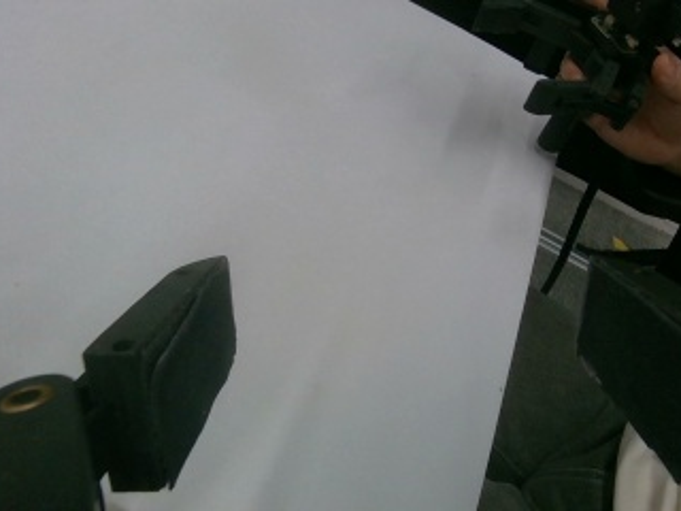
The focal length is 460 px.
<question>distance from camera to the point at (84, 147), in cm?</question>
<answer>28.2</answer>
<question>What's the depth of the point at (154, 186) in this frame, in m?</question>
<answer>0.282</answer>
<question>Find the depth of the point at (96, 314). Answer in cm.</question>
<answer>23.1</answer>
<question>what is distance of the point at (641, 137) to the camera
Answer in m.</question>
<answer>0.378</answer>
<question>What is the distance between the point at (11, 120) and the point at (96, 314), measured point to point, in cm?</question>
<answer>13.9</answer>
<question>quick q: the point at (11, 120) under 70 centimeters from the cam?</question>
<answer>yes</answer>
